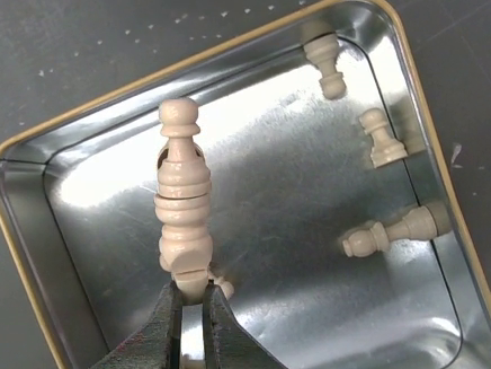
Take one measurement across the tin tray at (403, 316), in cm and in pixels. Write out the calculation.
True size ≈ 18.0 cm
Edges: (42, 330), (453, 191)
Apparent size = √((453 − 42)² + (330 − 191)²) = 434 px
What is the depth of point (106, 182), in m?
0.24
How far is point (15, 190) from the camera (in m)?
0.21
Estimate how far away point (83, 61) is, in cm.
23.5
